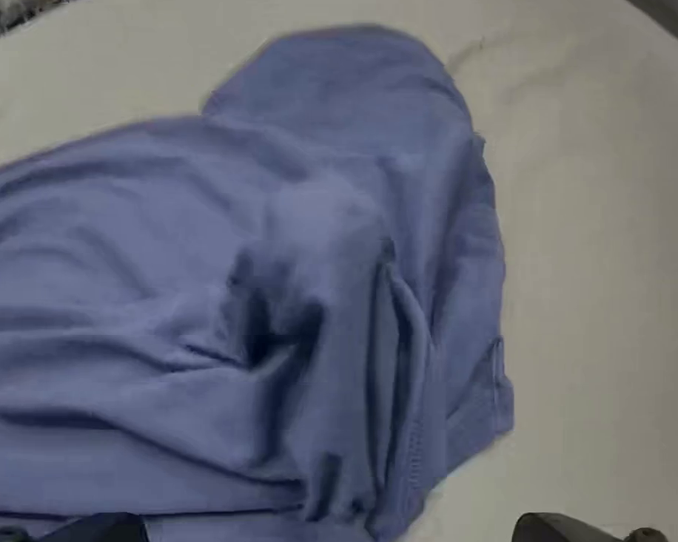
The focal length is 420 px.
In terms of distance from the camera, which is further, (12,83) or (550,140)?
(12,83)

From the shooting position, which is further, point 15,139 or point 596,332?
point 15,139

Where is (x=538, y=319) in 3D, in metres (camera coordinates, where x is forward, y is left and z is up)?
(0.205, -0.105, -0.023)

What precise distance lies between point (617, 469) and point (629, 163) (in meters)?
0.24

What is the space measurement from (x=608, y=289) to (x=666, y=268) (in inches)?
2.27

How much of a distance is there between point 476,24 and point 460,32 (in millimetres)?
41

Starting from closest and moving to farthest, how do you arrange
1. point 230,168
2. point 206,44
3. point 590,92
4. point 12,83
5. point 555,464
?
point 555,464 → point 230,168 → point 590,92 → point 206,44 → point 12,83

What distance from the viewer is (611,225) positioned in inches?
9.56

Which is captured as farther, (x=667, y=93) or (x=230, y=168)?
(x=667, y=93)

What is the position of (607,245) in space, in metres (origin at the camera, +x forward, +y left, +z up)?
(0.233, -0.168, 0.022)

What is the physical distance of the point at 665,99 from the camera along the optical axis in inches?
14.08

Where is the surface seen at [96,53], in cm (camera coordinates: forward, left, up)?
(52.6, 35.9, 34.5)

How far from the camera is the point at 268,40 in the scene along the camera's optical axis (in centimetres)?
44.3

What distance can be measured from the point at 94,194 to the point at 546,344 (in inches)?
12.96

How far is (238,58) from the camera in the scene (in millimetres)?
418

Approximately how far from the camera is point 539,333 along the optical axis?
0.20m

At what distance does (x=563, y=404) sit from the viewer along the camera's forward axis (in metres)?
0.18

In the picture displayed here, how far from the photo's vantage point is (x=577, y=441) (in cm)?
16.5

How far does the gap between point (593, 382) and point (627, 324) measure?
0.151ft

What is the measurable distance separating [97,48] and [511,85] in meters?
0.59

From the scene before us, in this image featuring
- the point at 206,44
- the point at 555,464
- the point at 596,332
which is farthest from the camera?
the point at 206,44

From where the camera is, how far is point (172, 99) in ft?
1.23

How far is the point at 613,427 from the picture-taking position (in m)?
0.17
